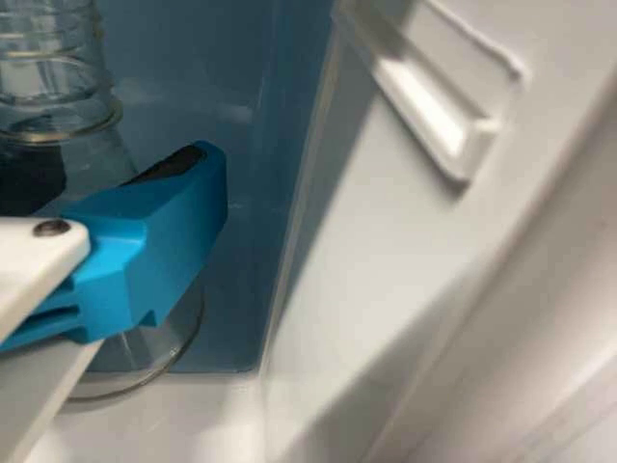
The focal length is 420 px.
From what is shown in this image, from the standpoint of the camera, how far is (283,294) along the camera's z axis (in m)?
0.161

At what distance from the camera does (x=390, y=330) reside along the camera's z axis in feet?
0.255

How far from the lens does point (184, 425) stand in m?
0.175

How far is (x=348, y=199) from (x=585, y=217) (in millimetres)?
59

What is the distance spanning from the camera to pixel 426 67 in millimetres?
71

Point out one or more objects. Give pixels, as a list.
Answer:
- flask (48, 87)

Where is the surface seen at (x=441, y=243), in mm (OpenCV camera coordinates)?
(21, 2, 64)

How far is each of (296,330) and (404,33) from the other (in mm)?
98

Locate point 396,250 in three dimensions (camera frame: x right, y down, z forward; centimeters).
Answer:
(1.7, 0.3, 7.7)

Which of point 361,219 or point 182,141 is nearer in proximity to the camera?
point 361,219

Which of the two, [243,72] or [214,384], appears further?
[243,72]

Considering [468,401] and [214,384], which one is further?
[214,384]

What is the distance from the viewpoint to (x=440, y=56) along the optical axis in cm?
6.7

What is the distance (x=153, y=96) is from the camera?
9.11 inches

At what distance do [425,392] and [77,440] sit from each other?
15.3 centimetres

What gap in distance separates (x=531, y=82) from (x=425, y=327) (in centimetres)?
3.8

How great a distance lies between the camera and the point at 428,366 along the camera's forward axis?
0.215 feet

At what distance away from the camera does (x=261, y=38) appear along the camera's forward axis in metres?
0.220
